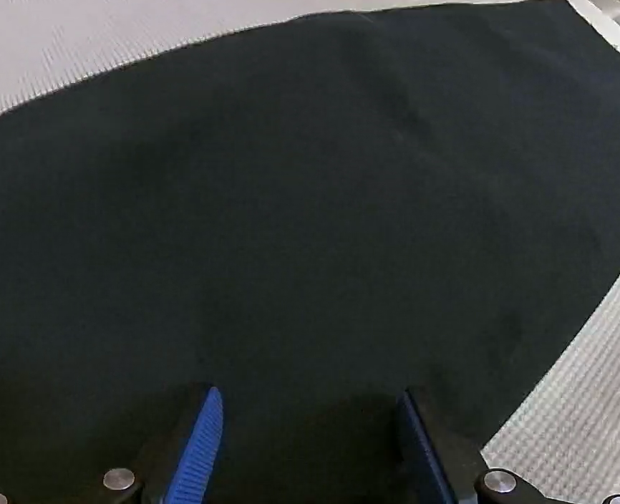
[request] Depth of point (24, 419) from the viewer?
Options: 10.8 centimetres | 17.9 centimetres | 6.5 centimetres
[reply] 10.8 centimetres
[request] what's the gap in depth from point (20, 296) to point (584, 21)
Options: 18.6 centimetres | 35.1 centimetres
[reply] 18.6 centimetres
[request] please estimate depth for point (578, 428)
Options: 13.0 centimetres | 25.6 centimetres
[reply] 13.0 centimetres
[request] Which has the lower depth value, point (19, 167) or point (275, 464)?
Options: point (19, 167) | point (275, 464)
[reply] point (275, 464)
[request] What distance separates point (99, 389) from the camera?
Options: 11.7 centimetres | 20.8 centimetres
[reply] 11.7 centimetres
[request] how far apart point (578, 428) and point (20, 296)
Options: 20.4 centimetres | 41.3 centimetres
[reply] 20.4 centimetres
